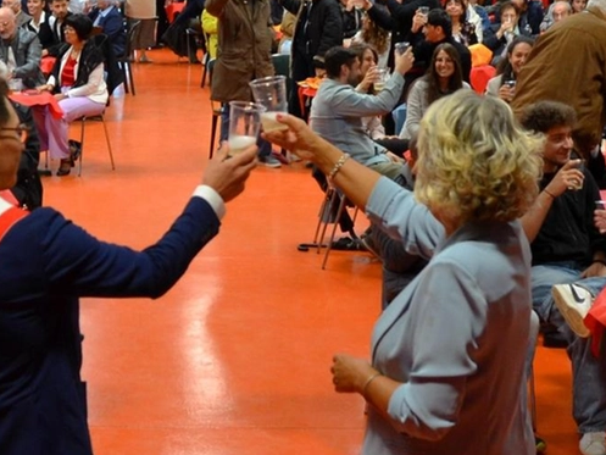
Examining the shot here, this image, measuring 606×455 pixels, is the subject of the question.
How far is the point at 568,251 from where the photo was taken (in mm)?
6311

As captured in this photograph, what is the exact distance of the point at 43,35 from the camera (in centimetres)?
1603

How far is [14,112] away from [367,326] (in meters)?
4.88

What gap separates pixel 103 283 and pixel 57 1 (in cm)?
1436

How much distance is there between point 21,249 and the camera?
302 cm

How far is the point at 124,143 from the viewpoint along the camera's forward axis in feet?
46.6

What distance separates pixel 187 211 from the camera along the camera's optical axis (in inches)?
128

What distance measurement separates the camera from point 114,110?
1646 centimetres

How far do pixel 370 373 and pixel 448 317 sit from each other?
205mm

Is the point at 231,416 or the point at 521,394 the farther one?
the point at 231,416

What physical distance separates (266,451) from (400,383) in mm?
3099

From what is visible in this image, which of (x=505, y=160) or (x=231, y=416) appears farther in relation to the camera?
(x=231, y=416)

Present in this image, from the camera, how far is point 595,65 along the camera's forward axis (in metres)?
7.50

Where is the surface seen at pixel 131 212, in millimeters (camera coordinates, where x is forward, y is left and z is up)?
(10806, 1078, 89)

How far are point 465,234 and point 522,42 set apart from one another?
22.5ft

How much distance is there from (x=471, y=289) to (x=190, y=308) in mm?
5535

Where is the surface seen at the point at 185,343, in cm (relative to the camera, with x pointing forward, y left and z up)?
(769, 53, -52)

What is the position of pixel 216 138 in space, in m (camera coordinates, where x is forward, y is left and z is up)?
(14.27, 0.71, 0.73)

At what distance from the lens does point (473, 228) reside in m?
3.03

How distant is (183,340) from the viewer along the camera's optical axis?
304 inches
